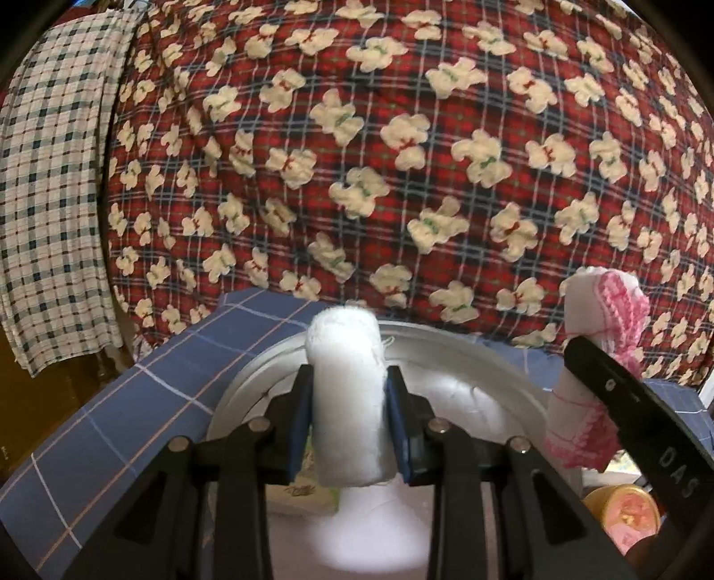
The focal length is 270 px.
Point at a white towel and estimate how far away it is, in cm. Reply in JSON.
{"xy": [353, 448], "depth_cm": 9.1}
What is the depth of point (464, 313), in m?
0.376
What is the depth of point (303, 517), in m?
0.137
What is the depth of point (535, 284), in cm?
32.1
